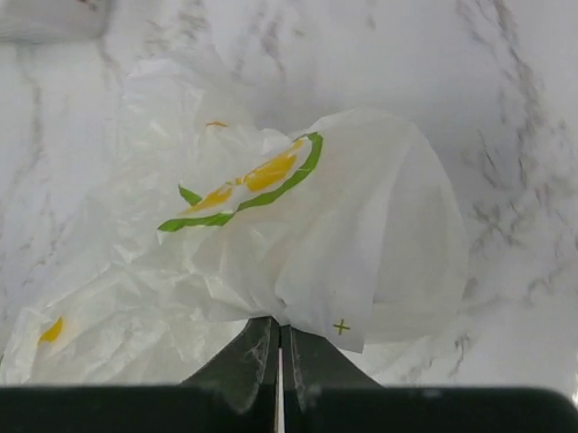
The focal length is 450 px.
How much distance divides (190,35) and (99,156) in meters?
0.13

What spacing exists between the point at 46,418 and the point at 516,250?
0.813 ft

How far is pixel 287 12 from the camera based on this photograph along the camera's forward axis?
0.33 m

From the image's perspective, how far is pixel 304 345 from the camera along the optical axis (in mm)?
98

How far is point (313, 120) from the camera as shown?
0.995 feet

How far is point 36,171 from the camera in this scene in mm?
434

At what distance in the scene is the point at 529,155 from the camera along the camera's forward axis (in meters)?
0.24

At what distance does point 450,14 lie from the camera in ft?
0.89

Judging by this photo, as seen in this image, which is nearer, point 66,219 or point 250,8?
point 250,8

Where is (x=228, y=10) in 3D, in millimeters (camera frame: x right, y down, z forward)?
(-46, -155, 349)

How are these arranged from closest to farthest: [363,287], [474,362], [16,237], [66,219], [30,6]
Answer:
[363,287] → [474,362] → [30,6] → [66,219] → [16,237]

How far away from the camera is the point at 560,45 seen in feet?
0.80

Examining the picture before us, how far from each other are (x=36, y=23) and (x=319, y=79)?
23.0cm

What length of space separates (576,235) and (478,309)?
6.1 centimetres

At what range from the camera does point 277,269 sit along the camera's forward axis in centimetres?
13.7

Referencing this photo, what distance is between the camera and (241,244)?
5.56 inches

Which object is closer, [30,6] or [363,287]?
[363,287]

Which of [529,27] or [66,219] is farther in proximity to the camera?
[66,219]

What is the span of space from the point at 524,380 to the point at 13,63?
1.757 feet

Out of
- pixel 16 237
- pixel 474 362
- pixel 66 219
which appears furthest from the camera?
pixel 16 237

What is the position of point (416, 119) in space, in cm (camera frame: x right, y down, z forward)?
(7.6, -5.7, 27.2)

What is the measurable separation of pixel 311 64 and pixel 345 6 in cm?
4.3

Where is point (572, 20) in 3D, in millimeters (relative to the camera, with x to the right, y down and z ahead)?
(149, -103, 242)
